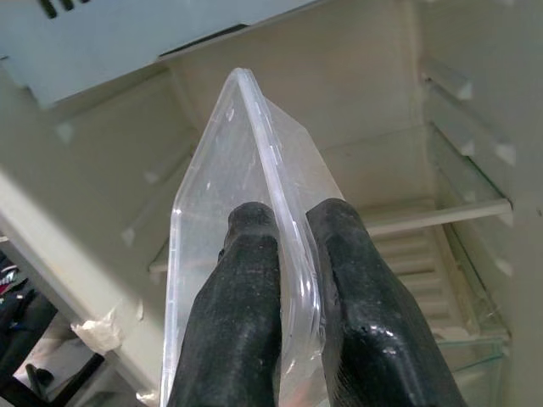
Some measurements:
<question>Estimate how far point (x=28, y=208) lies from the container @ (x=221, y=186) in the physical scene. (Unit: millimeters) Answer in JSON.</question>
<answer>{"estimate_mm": 211}</answer>
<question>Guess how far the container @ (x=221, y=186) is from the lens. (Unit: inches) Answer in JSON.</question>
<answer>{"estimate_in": 7.4}</answer>
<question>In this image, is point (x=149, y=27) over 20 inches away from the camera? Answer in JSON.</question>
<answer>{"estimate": false}</answer>
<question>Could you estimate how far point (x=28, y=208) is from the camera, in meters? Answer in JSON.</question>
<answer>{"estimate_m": 0.293}</answer>
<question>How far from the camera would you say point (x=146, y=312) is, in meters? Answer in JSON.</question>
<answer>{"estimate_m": 0.392}</answer>
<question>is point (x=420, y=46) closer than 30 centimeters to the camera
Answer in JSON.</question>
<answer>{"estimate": false}</answer>
